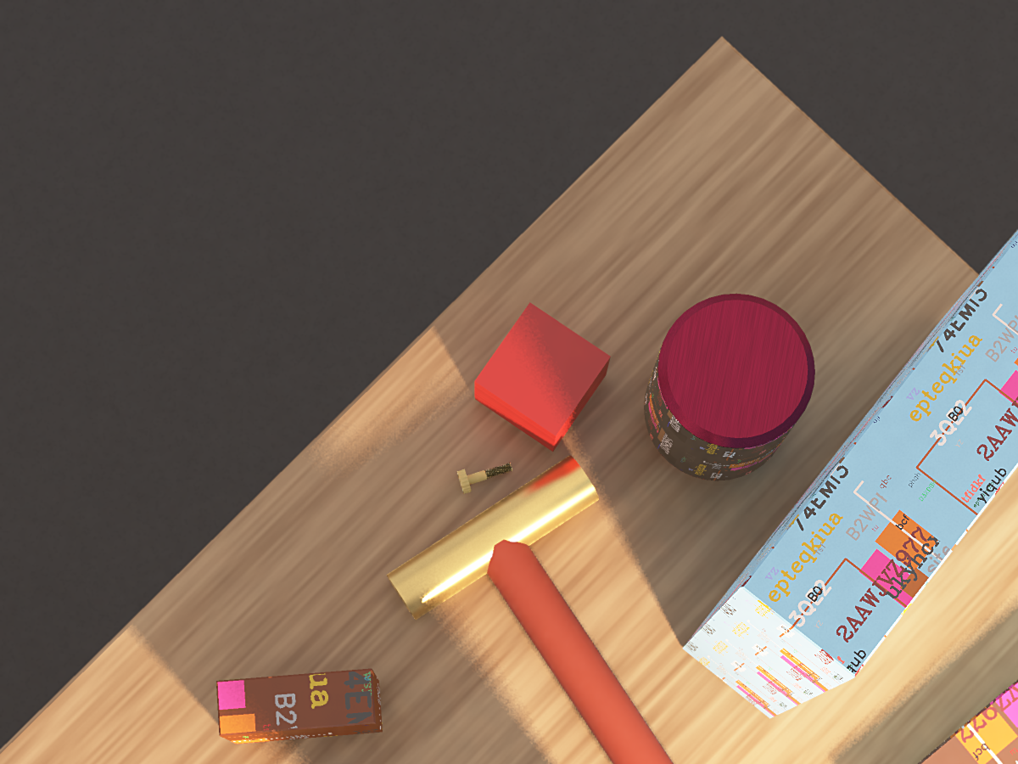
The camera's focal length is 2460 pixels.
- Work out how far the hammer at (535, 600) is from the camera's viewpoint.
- ~4.0 ft.
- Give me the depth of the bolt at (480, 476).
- ~4.1 ft.
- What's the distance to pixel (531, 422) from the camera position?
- ~4.0 ft.
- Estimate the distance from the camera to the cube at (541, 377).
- ~4.0 ft.
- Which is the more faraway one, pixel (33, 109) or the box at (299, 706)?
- Pixel (33, 109).
